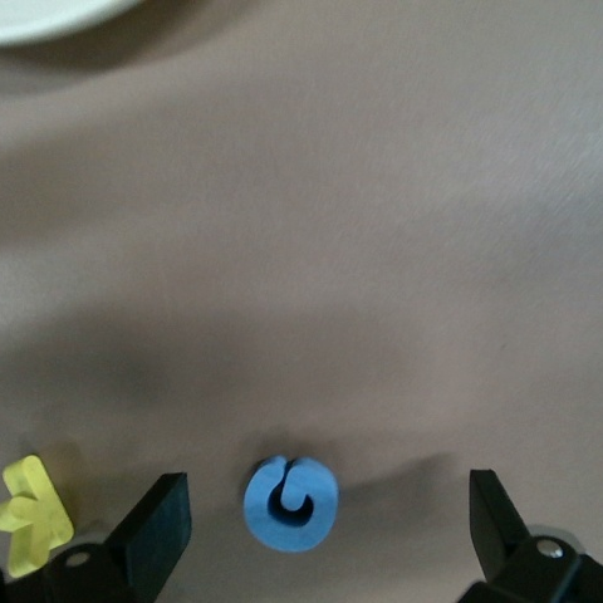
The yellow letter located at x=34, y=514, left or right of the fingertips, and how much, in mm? 99mm to the left
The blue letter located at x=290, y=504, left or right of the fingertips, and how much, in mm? 13mm to the left
